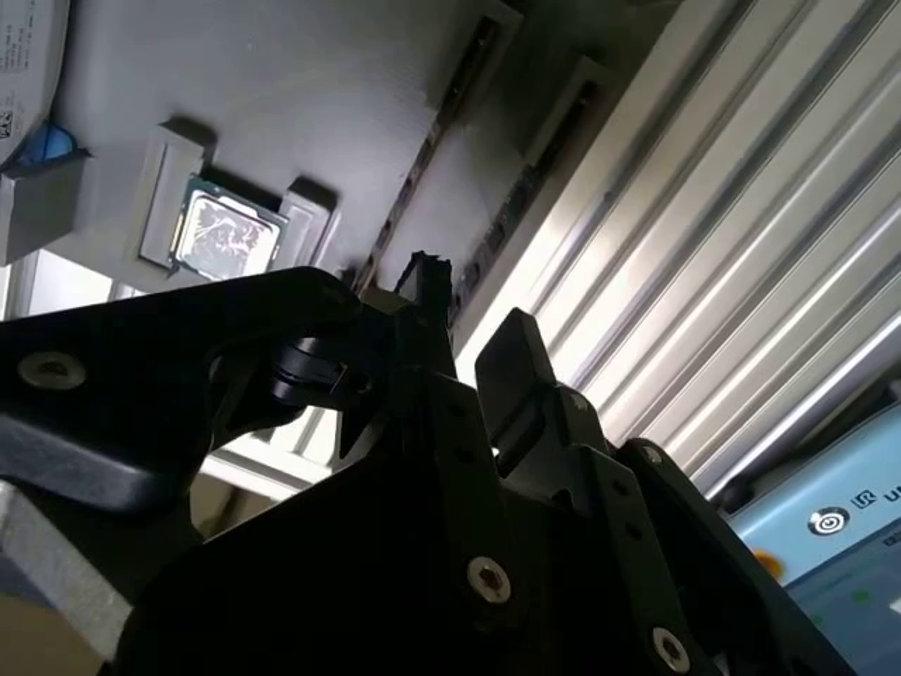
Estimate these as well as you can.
depth to the processor chip ... 21 cm
true width of the processor chip ... 4 cm
